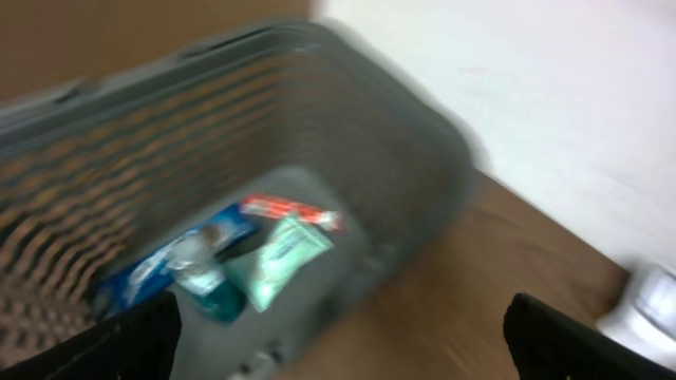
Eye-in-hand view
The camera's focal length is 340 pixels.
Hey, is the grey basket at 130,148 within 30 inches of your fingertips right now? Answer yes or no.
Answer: Yes
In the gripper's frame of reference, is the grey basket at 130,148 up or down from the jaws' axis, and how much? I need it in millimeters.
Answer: Down by 46 millimeters
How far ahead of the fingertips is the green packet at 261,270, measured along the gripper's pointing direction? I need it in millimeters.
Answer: Roughly 289 millimeters
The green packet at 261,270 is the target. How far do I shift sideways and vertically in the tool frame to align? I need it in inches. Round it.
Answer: Left by 4 inches; down by 9 inches
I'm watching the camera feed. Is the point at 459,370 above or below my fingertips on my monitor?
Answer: Below
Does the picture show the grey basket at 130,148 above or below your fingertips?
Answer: Above
